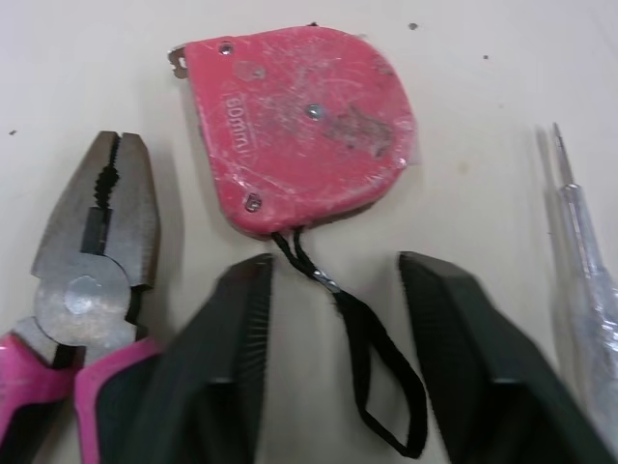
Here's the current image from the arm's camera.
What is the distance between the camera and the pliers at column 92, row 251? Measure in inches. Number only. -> 3.5
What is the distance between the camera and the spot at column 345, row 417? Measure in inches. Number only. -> 3.7
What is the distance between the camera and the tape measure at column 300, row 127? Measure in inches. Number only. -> 4.3
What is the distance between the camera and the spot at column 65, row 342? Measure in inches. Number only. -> 3.2
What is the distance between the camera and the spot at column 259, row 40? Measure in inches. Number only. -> 4.6
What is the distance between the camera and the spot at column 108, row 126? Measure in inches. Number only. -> 4.7
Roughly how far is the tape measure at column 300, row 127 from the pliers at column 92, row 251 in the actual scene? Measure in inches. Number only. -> 2.5
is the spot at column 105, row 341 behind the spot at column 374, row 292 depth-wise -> no
